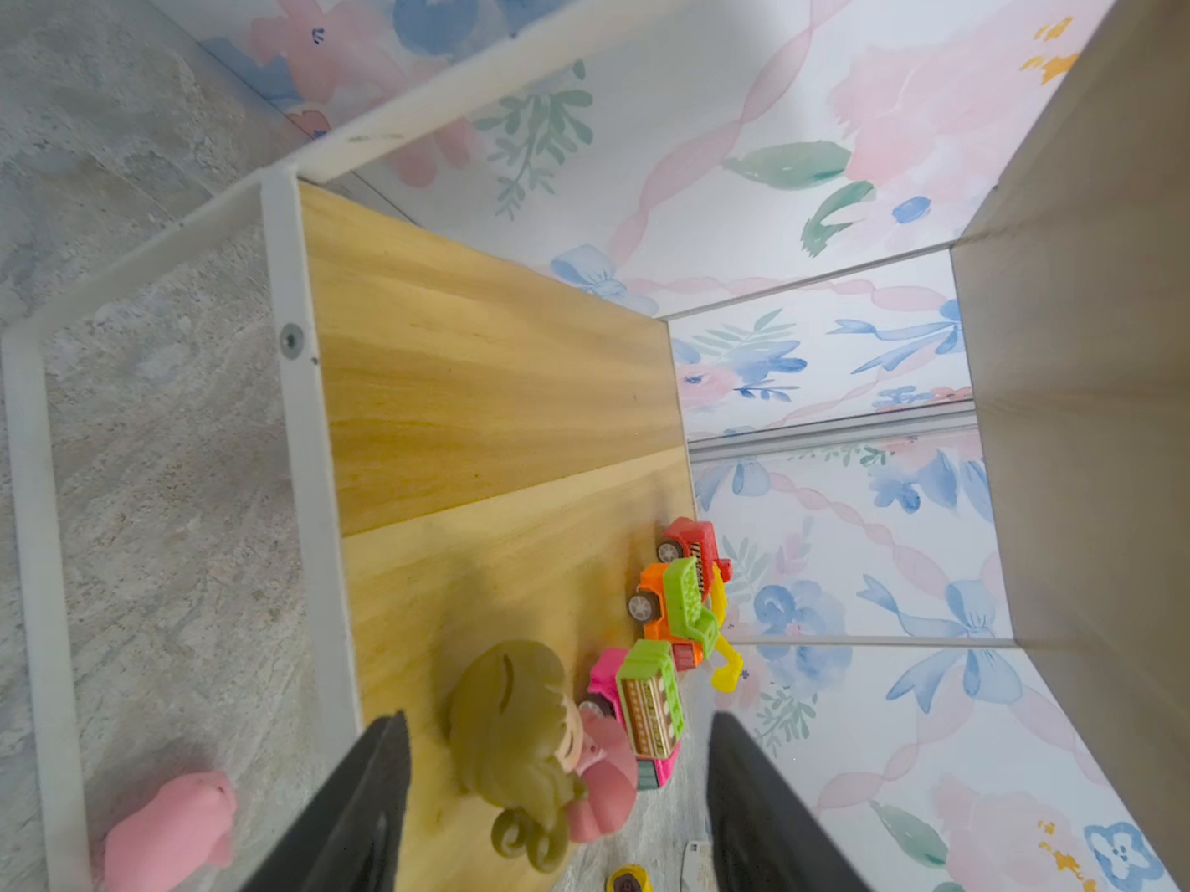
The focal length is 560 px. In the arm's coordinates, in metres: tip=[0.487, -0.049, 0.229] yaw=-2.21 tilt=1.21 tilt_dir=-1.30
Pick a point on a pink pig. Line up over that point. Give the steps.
Pink pig: pixel (174, 835)
Going straight down, the gripper lands at: (312, 724)
Gap right in the picture ≈ 0.048 m, ignoring height (the point only appears left of the landing spot because of the viewpoint)
Gap up in the picture ≈ -0.045 m
Picture right, in the arm's axes = (cos(yaw), sin(yaw)) = (cos(-2.21), sin(-2.21)) = (-0.597, -0.803)
Picture up, in the arm's axes = (-sin(yaw), cos(yaw)) = (0.803, -0.597)
Move = gap right × picture right + gap up × picture up = 0.048 × (-0.597, -0.803) + (-0.045) × (0.803, -0.597) = (-0.065, -0.012) m
New position = tip + move = (0.487, -0.049) + (-0.065, -0.012) = (0.422, -0.061) m
Distance to move = √((-0.065)² + (-0.012)²) = 0.066 m
Already lined up (within 0.02 m)? 0.066 ≥ 0.02, so no
